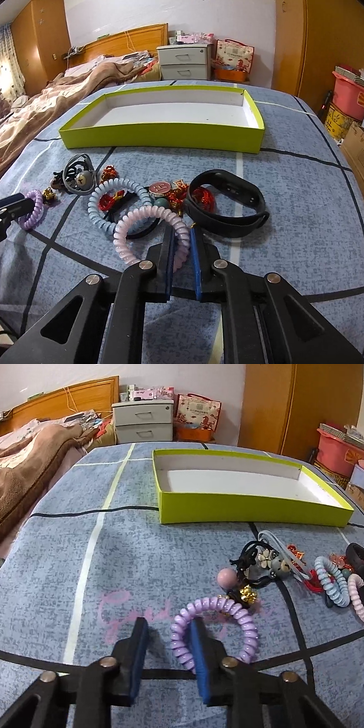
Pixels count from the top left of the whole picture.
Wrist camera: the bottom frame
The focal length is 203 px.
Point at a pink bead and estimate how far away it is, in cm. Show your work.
Pixel: (226, 577)
Opposite edges: (223, 568), (230, 589)
Apparent size = sqrt((230 - 223)^2 + (589 - 568)^2) = 22 px
Physical size: about 1.6 cm
Depth = focal length * physical size / apparent size = 203 * 1.6 / 22 = 14.8 cm
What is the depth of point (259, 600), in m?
0.137
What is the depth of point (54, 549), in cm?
16.5
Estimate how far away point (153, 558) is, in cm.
16.4
